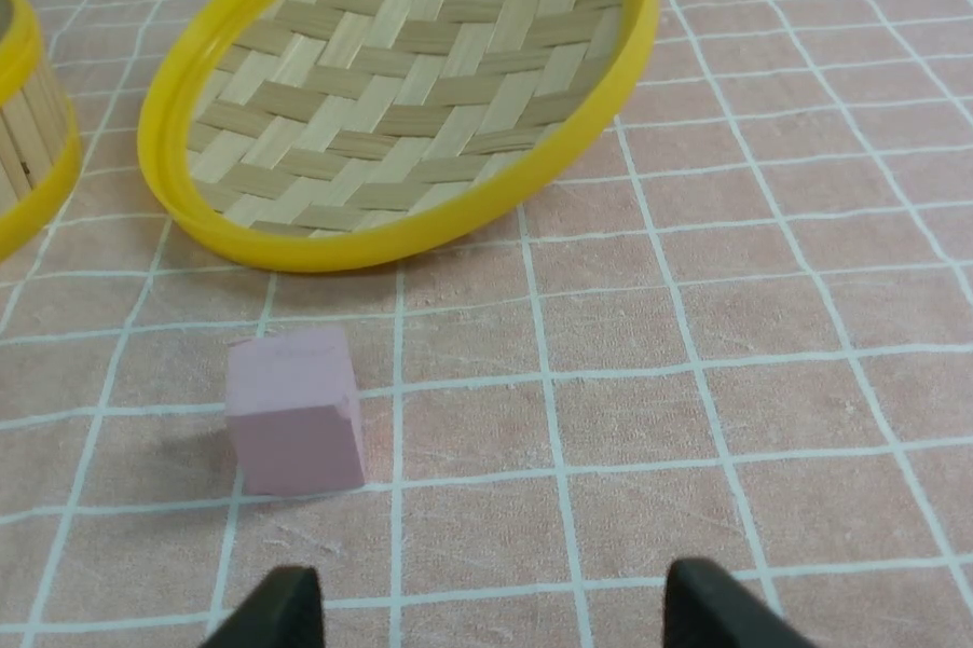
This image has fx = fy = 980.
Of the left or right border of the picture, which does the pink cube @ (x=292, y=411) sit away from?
right

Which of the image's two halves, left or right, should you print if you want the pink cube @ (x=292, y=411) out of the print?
right

